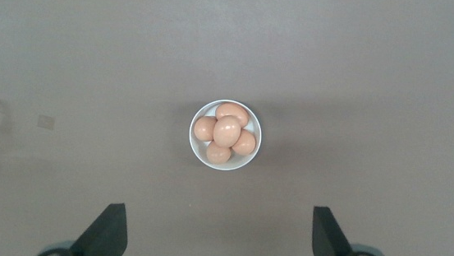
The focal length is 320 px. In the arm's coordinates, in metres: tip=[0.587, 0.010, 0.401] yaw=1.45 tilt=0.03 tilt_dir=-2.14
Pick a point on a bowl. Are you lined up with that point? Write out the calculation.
Bowl: pixel (194, 144)
Going straight down, the gripper lands at: (240, 110)
Offset right in the image ≈ -0.077 m
Offset up in the image ≈ -0.059 m
Image right, in the arm's axes = (cos(yaw), sin(yaw)) = (cos(1.45), sin(1.45)) = (0.121, 0.993)
Image up, in the arm's axes = (-sin(yaw), cos(yaw)) = (-0.993, 0.121)
Move = offset right × image right + offset up × image up = -0.077 × (0.121, 0.993) + (-0.059) × (-0.993, 0.121) = (0.049, -0.084) m
New position = tip + move = (0.587, 0.010) + (0.049, -0.084) = (0.636, -0.074) m
Distance to move = √(0.049² + (-0.084)²) = 0.097 m
Lined up (within 0.02 m)? 0.097 ≥ 0.02, so no
